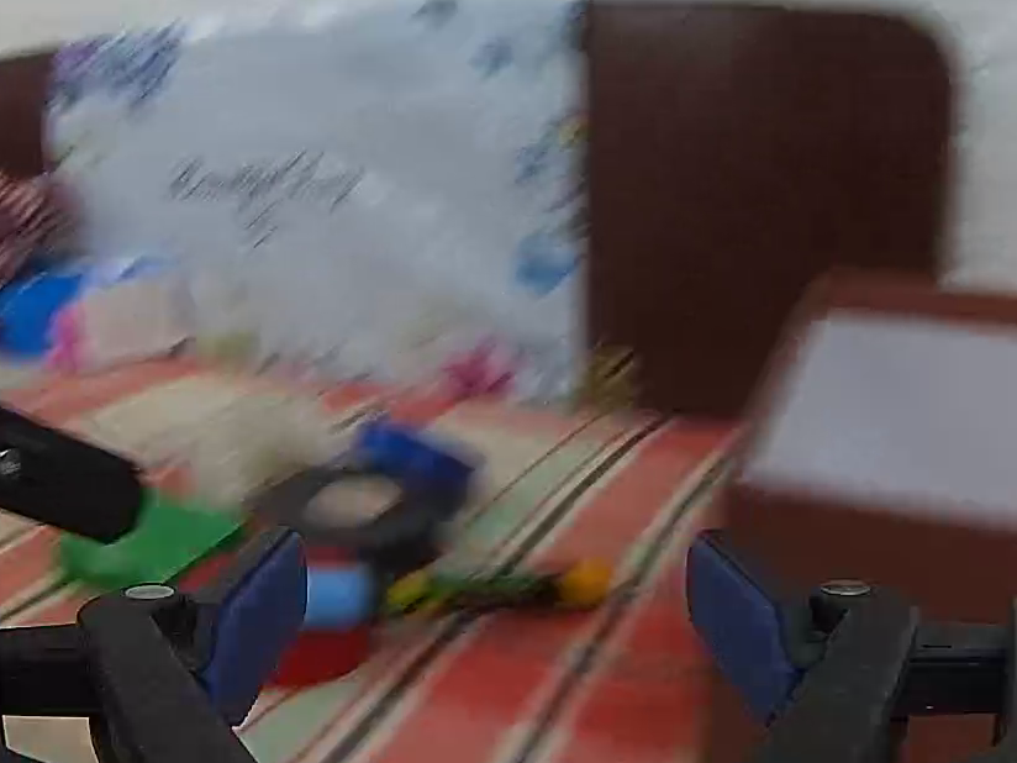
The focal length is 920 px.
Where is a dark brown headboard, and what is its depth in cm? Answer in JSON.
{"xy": [765, 148], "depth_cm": 43.8}
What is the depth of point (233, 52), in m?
0.575
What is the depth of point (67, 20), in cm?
66.6
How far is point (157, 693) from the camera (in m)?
0.070
